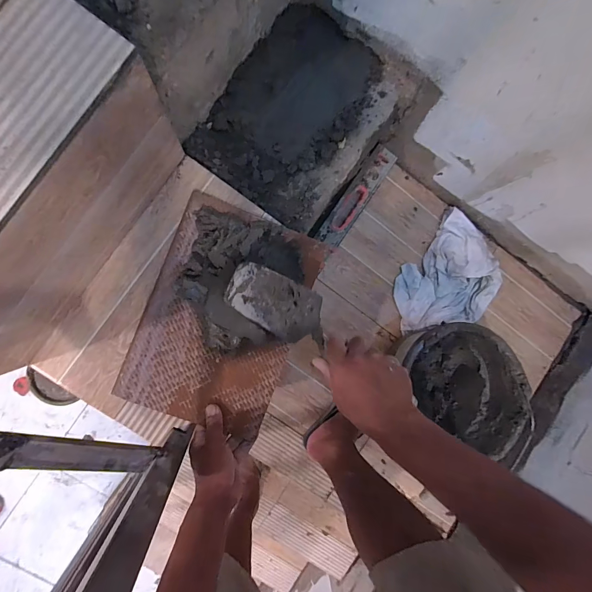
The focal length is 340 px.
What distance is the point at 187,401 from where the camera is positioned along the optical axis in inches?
20.81

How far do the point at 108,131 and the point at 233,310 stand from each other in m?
0.268

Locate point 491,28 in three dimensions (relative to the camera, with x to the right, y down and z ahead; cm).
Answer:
(25.8, -35.3, 44.9)

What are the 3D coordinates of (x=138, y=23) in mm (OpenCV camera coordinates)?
(-156, -270, 337)

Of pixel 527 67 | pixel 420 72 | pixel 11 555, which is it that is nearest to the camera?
pixel 527 67

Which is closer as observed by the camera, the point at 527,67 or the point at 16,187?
the point at 16,187

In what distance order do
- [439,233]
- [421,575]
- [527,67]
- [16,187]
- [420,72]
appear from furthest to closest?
[439,233] → [420,72] → [527,67] → [421,575] → [16,187]

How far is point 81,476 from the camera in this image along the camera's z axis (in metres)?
1.810

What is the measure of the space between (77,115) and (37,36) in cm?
7.1

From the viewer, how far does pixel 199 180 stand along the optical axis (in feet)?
1.778

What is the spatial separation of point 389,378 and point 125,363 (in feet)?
1.274

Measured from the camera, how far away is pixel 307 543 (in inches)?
42.09

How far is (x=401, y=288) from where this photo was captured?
2.725ft

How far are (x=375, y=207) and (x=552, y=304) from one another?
569 millimetres

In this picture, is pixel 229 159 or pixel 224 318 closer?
pixel 224 318

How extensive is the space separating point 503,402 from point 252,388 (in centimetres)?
52.3

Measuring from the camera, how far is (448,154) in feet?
2.295

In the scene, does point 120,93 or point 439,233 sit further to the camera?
point 439,233

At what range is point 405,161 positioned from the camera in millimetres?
802

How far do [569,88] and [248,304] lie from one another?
541 millimetres

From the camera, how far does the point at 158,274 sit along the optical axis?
529mm

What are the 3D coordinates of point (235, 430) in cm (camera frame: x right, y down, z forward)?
(-9.5, 21.3, 53.8)

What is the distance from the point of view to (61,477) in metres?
1.802
